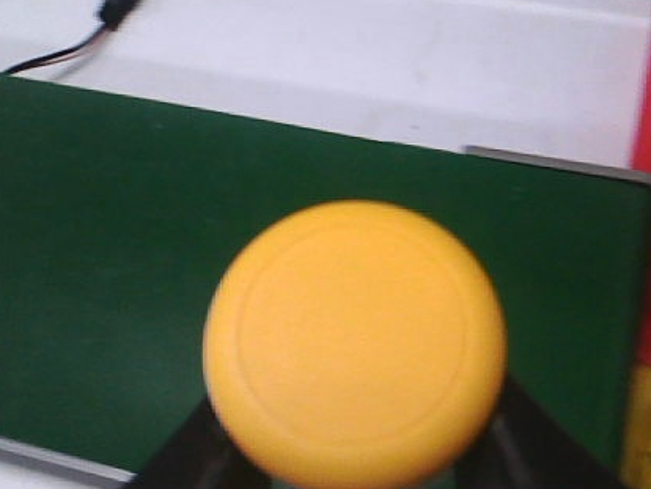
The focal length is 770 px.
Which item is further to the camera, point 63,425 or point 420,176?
point 420,176

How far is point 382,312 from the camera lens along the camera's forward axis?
8.7cm

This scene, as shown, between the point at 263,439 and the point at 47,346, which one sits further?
the point at 47,346

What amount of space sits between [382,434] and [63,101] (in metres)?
0.305

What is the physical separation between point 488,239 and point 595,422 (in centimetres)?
7.4

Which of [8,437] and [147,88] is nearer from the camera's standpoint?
[8,437]

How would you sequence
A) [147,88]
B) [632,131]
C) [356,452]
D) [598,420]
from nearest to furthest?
1. [356,452]
2. [598,420]
3. [632,131]
4. [147,88]

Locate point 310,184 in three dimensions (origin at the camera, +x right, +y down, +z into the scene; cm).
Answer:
(-0.6, -2.4, 31.1)

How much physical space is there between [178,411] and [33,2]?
0.319 meters

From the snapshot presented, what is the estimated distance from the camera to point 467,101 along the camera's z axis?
16.07 inches

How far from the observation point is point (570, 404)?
0.849ft

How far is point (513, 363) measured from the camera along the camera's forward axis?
0.268 metres

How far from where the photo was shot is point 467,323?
0.281ft

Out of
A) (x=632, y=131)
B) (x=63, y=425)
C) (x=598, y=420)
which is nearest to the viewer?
(x=598, y=420)

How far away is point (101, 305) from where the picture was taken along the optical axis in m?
0.299

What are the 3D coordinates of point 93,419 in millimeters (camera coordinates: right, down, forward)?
(-81, 61, 279)

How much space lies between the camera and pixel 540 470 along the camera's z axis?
0.258 feet

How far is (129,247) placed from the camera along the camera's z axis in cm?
30.9

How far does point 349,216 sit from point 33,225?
25.6 cm

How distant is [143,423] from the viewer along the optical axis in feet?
0.905

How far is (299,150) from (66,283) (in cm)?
10.5

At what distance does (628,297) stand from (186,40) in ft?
0.965

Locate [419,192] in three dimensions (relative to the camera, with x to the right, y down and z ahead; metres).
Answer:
(0.037, -0.020, 0.303)
